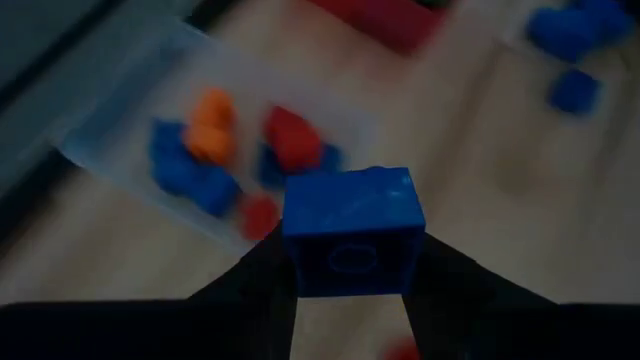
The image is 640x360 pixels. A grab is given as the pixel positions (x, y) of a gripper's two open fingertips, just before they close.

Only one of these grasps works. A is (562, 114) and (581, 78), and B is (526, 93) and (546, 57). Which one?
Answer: A

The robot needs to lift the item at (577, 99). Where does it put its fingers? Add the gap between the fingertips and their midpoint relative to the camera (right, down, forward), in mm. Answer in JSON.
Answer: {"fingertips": [[546, 76], [596, 114]], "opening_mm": 59, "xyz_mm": [245, -86, 315]}

